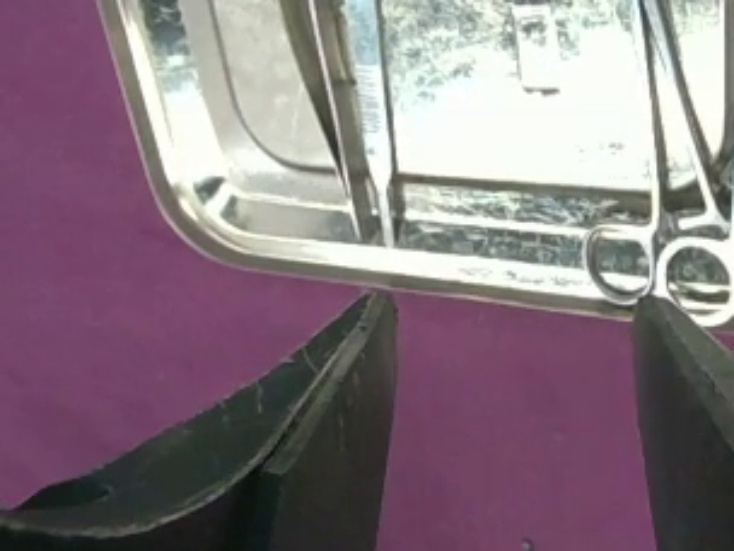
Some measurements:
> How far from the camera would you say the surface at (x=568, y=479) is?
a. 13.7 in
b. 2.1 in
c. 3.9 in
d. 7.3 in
a.
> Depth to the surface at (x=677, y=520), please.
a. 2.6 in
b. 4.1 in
b.
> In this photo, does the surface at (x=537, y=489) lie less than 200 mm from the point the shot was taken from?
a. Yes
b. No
b.
